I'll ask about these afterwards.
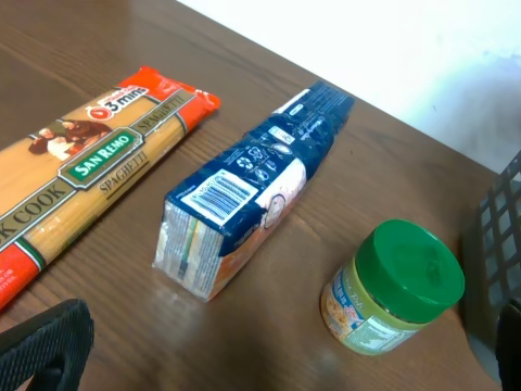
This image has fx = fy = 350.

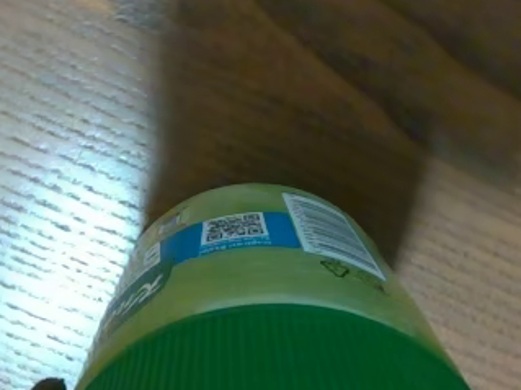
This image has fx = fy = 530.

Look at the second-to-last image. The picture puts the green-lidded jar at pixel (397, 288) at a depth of 21.1 centimetres.
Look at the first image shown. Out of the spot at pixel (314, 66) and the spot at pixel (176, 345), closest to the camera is the spot at pixel (176, 345).
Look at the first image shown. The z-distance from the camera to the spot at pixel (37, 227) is 21.9 centimetres.
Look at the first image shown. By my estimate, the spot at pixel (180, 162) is 34.4 centimetres from the camera.
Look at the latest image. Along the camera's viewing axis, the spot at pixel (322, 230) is 10.7 centimetres out.
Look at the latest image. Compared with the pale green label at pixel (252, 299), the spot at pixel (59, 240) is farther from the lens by 5.4 centimetres.
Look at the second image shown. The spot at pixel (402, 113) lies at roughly 13.0 centimetres from the camera.
